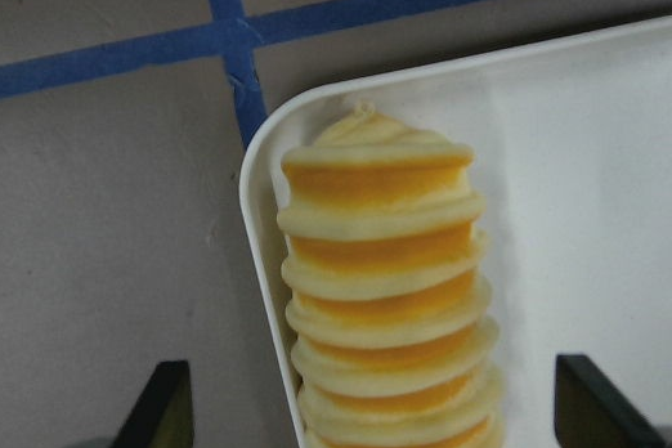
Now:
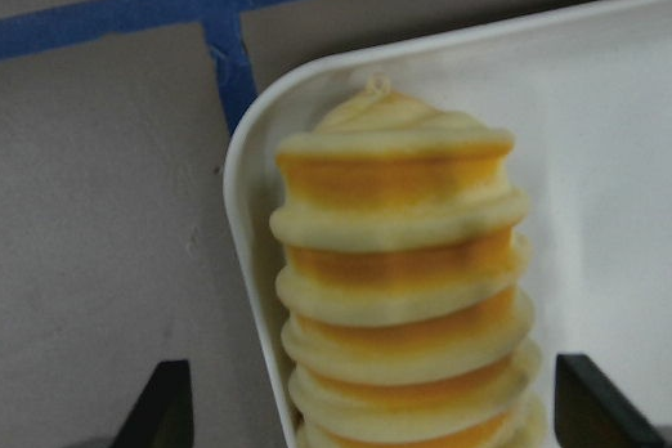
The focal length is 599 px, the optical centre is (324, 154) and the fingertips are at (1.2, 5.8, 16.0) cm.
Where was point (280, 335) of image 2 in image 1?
[284, 312]
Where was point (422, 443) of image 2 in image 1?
[400, 397]
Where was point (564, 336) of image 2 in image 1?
[523, 317]
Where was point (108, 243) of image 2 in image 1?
[142, 237]
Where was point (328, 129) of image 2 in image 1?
[324, 143]
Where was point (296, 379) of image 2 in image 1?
[298, 347]
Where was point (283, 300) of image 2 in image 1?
[287, 281]
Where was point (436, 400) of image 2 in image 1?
[410, 362]
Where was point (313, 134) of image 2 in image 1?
[311, 148]
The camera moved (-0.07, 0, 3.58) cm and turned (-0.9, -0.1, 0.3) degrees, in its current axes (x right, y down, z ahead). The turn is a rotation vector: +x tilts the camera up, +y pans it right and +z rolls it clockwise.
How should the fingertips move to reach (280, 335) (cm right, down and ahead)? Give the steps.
Same point in image 1: (284, 312)
Lens distortion: small
Without the rotation = (284, 312) rotated by (0.9, 0.1, -0.3) degrees = (286, 302)
Parallax in y = 302 - 335 = -33 px
Pixels from centre = 302 - 154 = 148 px
Depth = (focal length * move down - pixels from centre * move ahead) / parallax = (599 * 0 - 148 * 3.58) / (-33) = (0 - 529.84) / (-33) = -529.84 / (-33) = 16.1 cm
Right of the camera = (x - centre x) * depth / focal length = (280 - 324) * 16.1 / 599 = -1.2 cm
Down from the camera = (y - centre y) * depth / focal length = (335 - 154) * 16.1 / 599 = 4.9 cm
Offset = (right, down, depth) - fingertips = (-1.2, 4.9, 16.1) - (1.2, 5.8, 16.0) = (-2.4, -0.9, 0.1) cm
Between the fingers? maybe
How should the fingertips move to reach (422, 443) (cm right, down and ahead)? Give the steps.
Same point in image 1: (400, 397)
Lens distortion: small
Without the rotation = (400, 397) rotated by (0.9, 0.1, -0.3) degrees = (402, 386)
Parallax in y = 386 - 443 = -57 px
Pixels from centre = 386 - 154 = 232 px
Depth = (focal length * move down - pixels from centre * move ahead) / parallax = (599 * 0 - 232 * 3.58) / (-57) = (0 - 830.56) / (-57) = -830.56 / (-57) = 14.6 cm
Right of the camera = (x - centre x) * depth / focal length = (422 - 324) * 14.6 / 599 = 2.4 cm
Down from the camera = (y - centre y) * depth / focal length = (443 - 154) * 14.6 / 599 = 7.0 cm
Offset = (right, down, depth) - fingertips = (2.4, 7.0, 14.6) - (1.2, 5.8, 16.0) = (1.2, 1.2, -1.4) cm
Between the fingers? maybe
